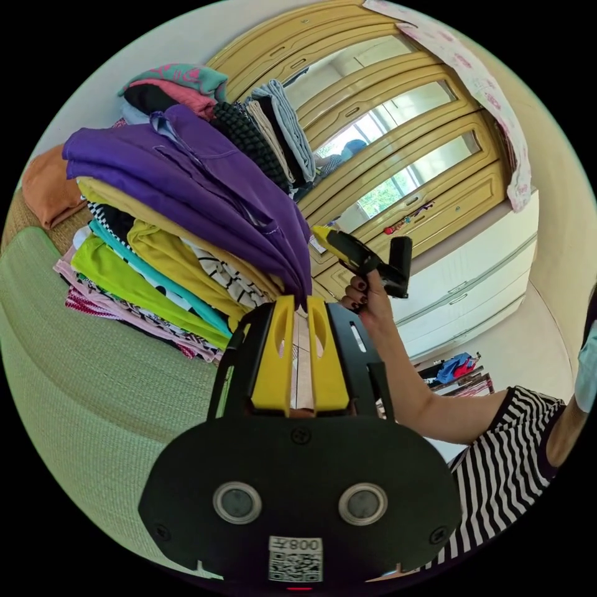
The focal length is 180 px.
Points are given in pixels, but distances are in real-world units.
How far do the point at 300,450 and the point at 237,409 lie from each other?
0.097ft

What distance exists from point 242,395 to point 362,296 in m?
0.230

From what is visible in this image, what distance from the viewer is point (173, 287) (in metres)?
0.183

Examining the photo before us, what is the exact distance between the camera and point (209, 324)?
233mm

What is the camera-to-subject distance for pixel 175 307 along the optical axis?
215mm

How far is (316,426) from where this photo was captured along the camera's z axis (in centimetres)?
4.9

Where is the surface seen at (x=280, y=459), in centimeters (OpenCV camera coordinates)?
(-0.6, 4.7, 4.0)

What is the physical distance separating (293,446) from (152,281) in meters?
0.243

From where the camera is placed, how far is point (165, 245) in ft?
0.466

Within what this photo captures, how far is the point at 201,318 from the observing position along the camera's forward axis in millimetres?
232

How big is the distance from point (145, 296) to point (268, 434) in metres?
0.260

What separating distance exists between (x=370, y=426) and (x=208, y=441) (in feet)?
0.181

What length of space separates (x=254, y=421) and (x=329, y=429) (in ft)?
0.083

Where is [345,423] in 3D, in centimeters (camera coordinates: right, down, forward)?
(1.5, 4.0, 4.9)

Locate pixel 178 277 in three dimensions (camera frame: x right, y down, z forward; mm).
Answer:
(-134, -29, 161)

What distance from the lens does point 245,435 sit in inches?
1.80

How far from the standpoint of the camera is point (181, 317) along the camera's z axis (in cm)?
22.2

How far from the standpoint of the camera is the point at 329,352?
3.24 inches
